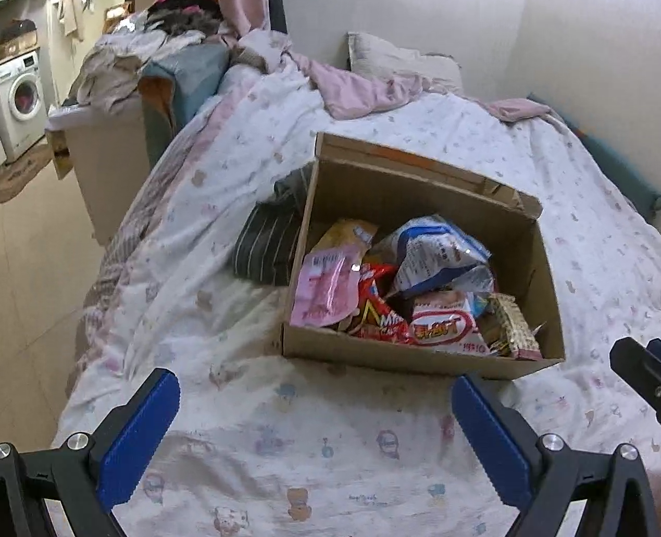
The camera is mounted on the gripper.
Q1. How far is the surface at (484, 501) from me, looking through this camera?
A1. approx. 21.2 centimeters

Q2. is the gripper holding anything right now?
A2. No, it's empty

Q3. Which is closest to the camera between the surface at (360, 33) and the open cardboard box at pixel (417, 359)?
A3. the open cardboard box at pixel (417, 359)

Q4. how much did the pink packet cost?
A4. Can't tell from the photo

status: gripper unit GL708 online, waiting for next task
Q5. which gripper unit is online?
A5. GL708

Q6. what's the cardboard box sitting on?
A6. The bed

